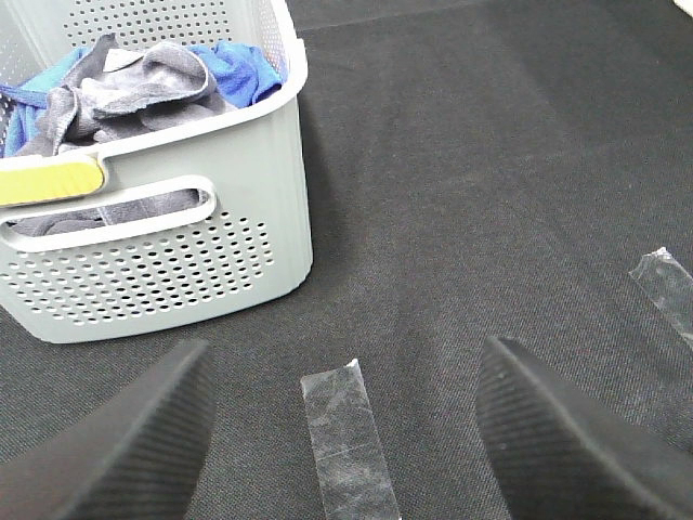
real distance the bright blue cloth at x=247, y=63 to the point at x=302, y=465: 0.358m.
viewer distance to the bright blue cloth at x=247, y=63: 0.510m.
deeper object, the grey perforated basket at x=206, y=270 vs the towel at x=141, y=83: The towel.
